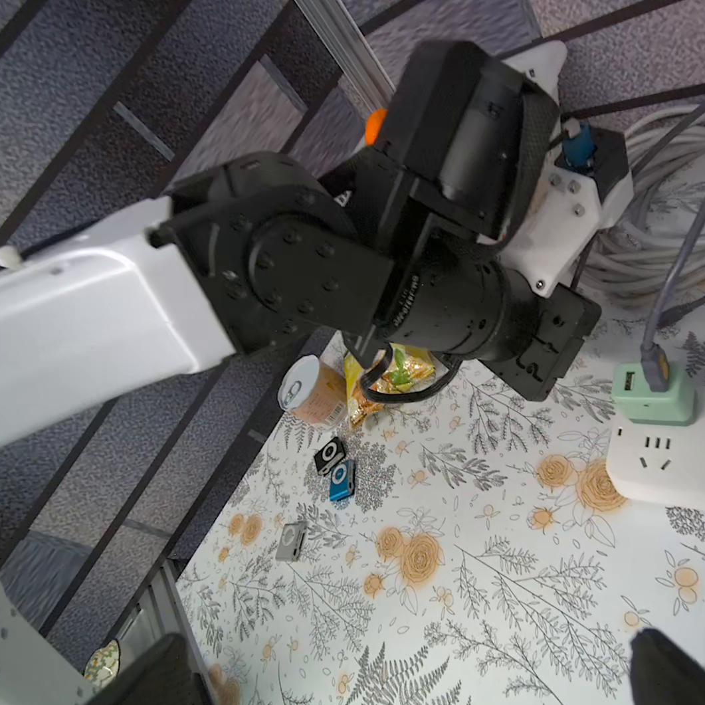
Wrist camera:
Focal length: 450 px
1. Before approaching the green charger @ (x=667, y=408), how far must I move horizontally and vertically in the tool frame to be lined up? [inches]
right: 6.5 inches; down: 1.7 inches
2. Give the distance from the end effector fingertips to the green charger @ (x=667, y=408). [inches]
about 10.1 inches
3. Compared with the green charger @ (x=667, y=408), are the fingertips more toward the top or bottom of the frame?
bottom
